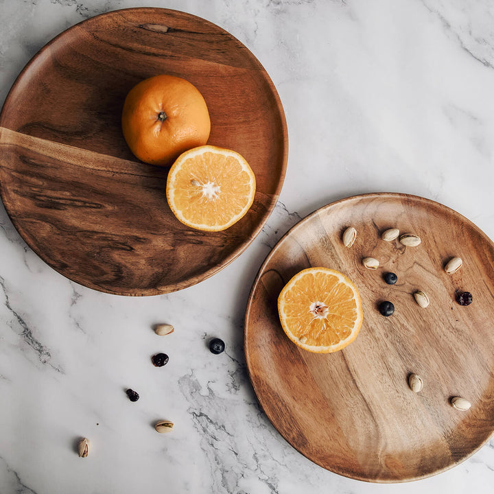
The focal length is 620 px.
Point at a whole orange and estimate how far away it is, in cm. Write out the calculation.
Pixel: (165, 119)
Endpoints: (130, 148), (198, 90)
Size in pixels = √((198 - 130)² + (148 - 90)²) = 89 px
Real size ≈ 8.0 cm
Distance from the camera = focal length × real size / size in pixels = 620 × 8.0 / 89 = 55.7 cm
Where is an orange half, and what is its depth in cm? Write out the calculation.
Pixel: (210, 188)
Endpoints: (167, 195), (254, 180)
Size in pixels = √((254 - 167)² + (195 - 180)²) = 88 px
Real size ≈ 8.2 cm
Distance from the camera = focal length × real size / size in pixels = 620 × 8.2 / 88 = 57.8 cm
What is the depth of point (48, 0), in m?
0.628
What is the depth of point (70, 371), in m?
0.632
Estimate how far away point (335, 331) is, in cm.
58.6
